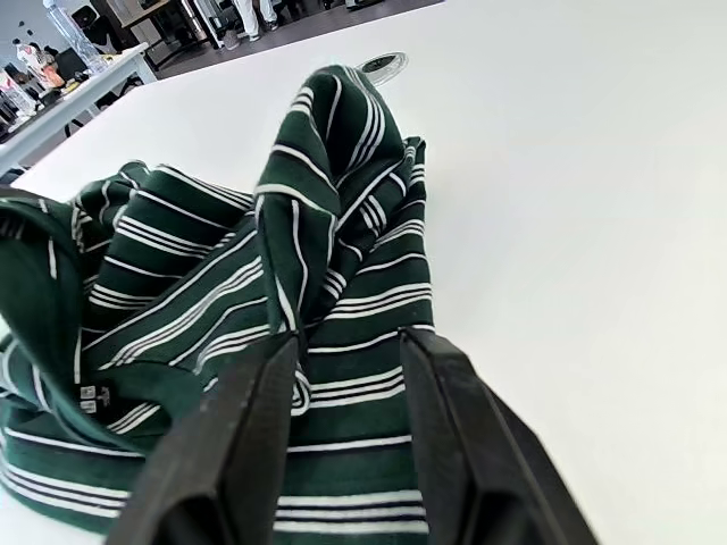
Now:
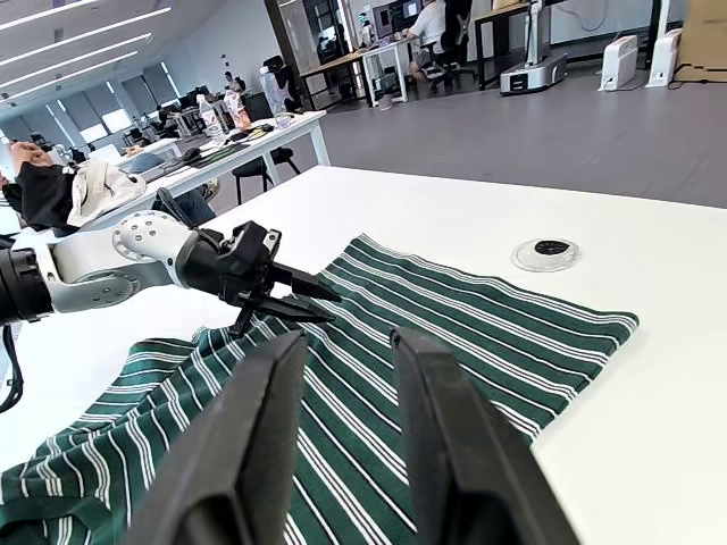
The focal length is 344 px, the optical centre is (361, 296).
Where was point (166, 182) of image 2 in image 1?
out of view
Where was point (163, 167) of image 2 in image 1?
out of view
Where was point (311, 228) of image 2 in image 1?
[127, 146]
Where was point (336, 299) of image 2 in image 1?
moved
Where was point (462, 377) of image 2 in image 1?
on the gripper
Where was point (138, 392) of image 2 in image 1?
out of view
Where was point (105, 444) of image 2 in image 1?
out of view
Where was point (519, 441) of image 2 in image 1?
on the gripper
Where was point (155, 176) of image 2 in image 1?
out of view
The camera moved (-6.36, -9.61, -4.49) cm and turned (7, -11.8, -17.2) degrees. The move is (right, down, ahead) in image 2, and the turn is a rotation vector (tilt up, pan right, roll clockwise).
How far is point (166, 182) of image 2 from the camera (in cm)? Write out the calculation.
Same point in image 1: out of view, so can't triangulate
Depth by eye ≈ 121.7 cm
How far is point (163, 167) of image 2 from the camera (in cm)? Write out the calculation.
Same point in image 1: out of view, so can't triangulate
Depth by eye ≈ 138.3 cm
